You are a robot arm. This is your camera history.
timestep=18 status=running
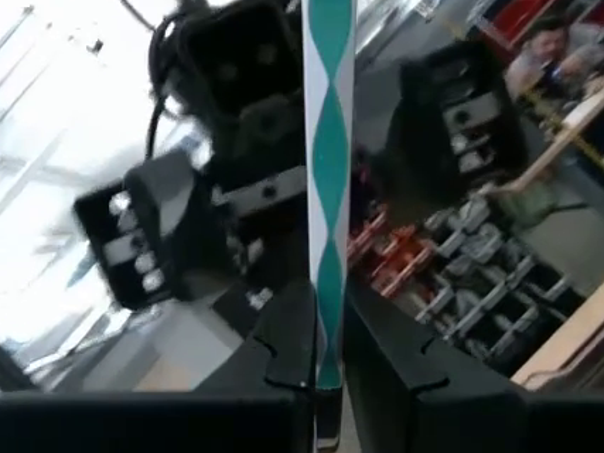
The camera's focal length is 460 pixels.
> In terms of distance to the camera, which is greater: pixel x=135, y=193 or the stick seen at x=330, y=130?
pixel x=135, y=193
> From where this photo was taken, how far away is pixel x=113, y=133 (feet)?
11.8
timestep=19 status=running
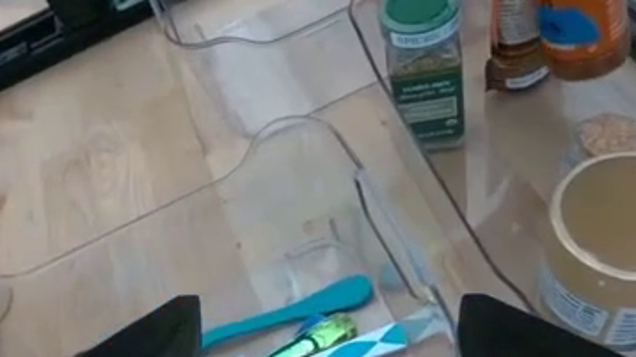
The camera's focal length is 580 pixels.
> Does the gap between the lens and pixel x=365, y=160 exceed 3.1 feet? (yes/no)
no
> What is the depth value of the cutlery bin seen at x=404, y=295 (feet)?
1.2
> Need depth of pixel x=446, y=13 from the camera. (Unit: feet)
1.1
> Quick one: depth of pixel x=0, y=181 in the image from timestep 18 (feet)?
10.1
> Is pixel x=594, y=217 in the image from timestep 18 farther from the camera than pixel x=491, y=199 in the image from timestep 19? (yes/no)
yes
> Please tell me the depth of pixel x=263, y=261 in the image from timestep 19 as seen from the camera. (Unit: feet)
1.3
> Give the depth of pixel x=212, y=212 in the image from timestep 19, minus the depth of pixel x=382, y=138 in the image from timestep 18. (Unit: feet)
0.8
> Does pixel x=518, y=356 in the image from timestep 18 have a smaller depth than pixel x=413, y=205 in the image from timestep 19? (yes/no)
no
